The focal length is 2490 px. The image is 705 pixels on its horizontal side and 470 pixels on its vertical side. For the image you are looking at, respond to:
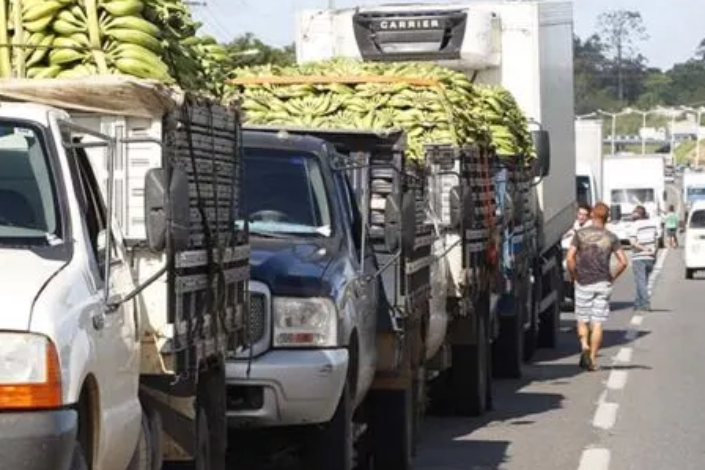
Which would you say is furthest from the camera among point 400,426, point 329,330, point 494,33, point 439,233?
point 494,33

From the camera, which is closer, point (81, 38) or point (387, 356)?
point (81, 38)

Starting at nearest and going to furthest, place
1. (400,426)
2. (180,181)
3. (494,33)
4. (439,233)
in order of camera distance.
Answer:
(180,181), (400,426), (439,233), (494,33)

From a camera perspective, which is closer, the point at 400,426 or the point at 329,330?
the point at 329,330

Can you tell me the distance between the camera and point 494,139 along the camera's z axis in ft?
76.5

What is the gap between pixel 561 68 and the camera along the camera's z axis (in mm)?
28126

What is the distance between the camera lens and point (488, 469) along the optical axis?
611 inches

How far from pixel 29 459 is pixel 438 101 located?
40.6 ft

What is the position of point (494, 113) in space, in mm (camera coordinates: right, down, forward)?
(1326, -1128, 23353)

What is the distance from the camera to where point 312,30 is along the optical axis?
1016 inches

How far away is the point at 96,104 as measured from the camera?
9.75m

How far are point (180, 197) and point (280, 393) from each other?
3197 mm

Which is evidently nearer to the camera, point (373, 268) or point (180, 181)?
point (180, 181)

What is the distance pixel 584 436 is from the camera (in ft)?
58.5

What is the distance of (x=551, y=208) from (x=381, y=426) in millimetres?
15116

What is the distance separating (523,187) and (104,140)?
16.2m

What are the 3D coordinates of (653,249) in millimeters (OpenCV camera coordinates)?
(5883, 281, 48976)

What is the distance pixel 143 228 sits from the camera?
379 inches

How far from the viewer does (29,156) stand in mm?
9192

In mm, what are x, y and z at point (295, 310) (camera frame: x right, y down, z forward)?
(-289, 380, 12555)

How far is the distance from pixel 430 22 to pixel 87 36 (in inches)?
578

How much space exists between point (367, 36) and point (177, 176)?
16.4m

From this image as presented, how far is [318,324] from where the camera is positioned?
41.2ft
